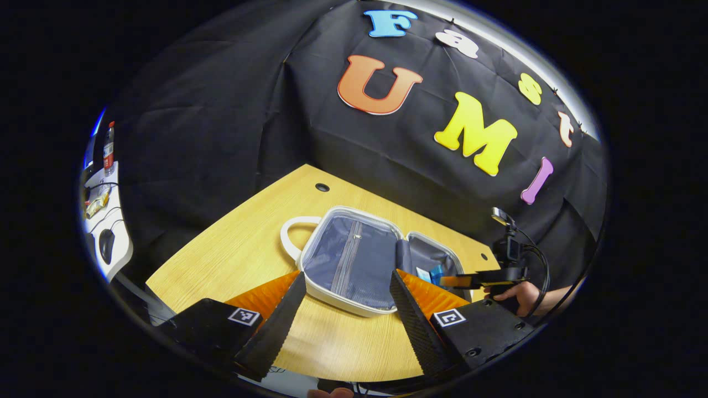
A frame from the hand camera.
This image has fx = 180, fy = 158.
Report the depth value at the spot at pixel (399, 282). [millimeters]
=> About 121 mm from the camera.
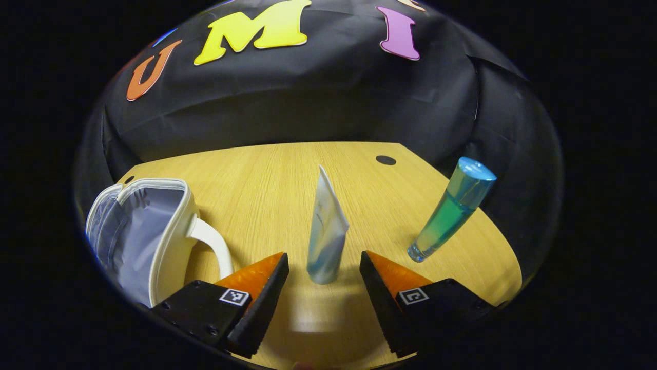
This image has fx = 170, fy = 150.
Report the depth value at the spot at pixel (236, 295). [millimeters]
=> About 59 mm from the camera.
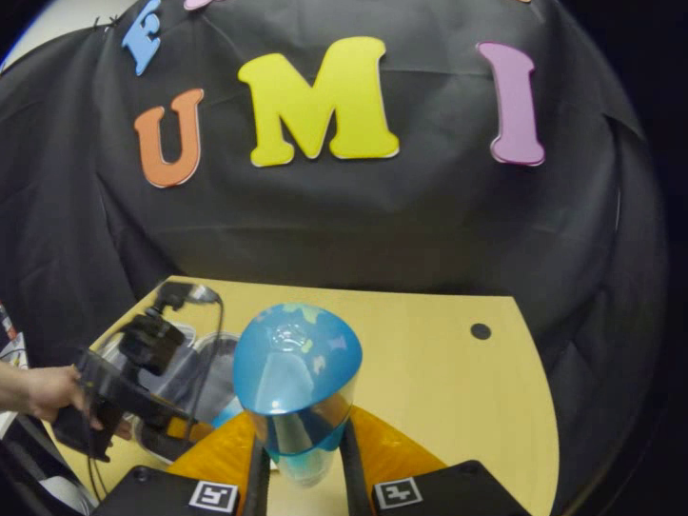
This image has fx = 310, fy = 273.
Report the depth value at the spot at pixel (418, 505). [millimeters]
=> About 56 mm from the camera.
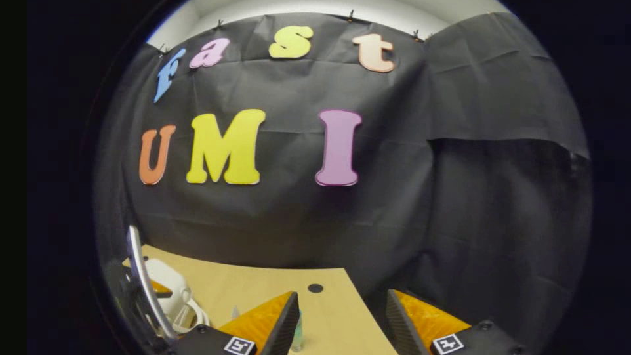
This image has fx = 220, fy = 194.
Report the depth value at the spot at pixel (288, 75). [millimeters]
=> About 862 mm from the camera.
